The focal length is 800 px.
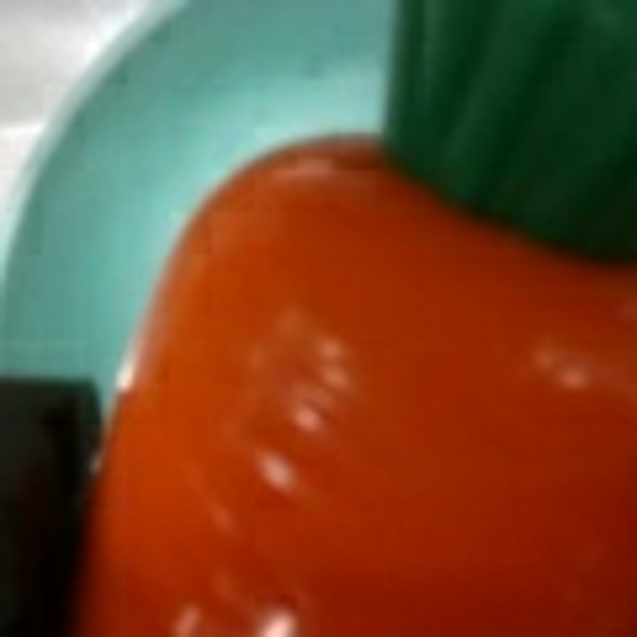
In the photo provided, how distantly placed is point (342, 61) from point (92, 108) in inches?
1.63

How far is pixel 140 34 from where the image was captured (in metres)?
0.097

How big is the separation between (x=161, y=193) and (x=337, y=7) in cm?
4.1

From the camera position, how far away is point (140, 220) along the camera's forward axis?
0.134 m

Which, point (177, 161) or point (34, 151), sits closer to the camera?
point (34, 151)

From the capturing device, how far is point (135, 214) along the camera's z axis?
0.132 metres

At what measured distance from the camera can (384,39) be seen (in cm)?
12.1

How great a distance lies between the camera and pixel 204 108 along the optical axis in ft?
0.429

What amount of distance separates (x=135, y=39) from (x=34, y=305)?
0.039m

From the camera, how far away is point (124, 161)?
0.400 ft

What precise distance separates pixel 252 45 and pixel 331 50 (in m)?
0.012

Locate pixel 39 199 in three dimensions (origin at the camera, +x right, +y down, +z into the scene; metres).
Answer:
(-0.038, -0.018, 0.102)

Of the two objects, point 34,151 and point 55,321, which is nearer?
point 34,151

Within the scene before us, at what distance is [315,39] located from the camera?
0.125m

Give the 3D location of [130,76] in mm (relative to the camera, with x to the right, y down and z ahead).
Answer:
(-28, -35, 106)

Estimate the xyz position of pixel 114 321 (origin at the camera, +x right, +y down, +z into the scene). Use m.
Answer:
(-0.038, -0.004, 0.133)

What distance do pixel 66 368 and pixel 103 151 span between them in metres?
0.033

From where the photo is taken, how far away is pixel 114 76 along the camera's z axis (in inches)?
4.00

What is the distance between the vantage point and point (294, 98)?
13.3 cm

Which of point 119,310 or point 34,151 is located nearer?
point 34,151

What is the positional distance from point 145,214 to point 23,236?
0.033m
